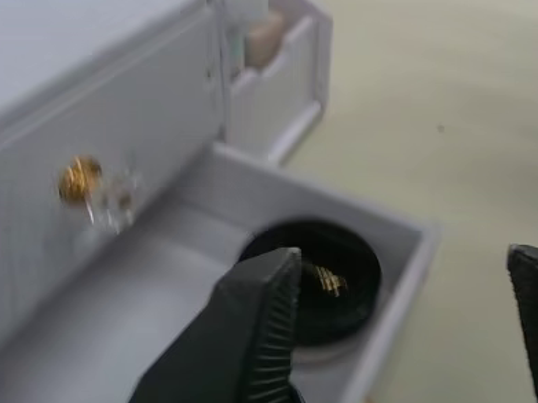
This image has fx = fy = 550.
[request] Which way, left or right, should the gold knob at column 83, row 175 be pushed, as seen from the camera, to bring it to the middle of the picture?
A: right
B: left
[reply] A
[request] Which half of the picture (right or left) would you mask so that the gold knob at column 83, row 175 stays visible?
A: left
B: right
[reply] B
